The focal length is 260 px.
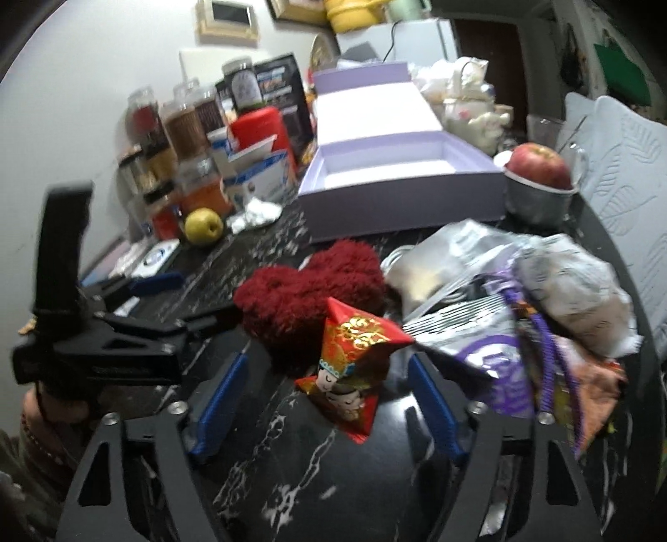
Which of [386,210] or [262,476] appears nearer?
[262,476]

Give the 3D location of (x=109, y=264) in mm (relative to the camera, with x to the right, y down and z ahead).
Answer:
(-375, -34, 323)

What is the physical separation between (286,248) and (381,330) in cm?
19.0

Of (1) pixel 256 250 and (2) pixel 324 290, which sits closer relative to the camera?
(2) pixel 324 290

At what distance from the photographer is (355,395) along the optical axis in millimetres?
122

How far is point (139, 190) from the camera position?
1.199 ft

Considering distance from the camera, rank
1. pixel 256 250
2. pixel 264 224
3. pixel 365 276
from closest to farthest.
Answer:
pixel 365 276, pixel 256 250, pixel 264 224

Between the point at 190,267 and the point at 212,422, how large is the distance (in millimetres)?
289

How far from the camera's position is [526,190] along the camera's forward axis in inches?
7.23

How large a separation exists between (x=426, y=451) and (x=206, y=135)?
0.464 metres

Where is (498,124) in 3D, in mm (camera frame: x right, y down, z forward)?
(291, -273, 301)

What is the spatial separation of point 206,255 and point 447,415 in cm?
33.5

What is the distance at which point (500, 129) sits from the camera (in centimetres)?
30.9

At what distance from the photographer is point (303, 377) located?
150 mm

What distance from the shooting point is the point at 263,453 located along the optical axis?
12.5cm

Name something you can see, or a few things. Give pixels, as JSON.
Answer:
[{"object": "metal bowl", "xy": [539, 183]}]

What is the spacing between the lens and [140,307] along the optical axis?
0.899 ft

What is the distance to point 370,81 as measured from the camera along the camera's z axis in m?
0.445
